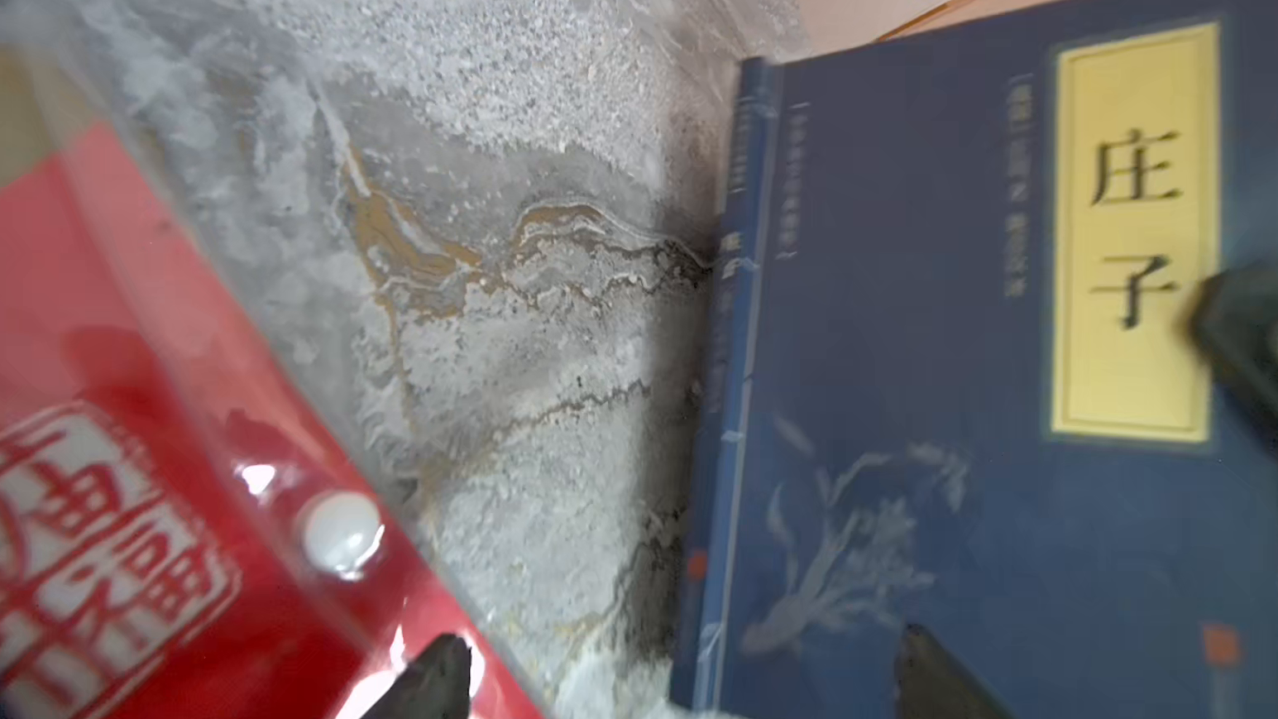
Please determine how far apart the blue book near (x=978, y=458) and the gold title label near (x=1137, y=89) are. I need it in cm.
9.2

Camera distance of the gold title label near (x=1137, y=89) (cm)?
13.4

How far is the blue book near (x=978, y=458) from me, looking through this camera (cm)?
13.8

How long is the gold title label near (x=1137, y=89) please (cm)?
9.1

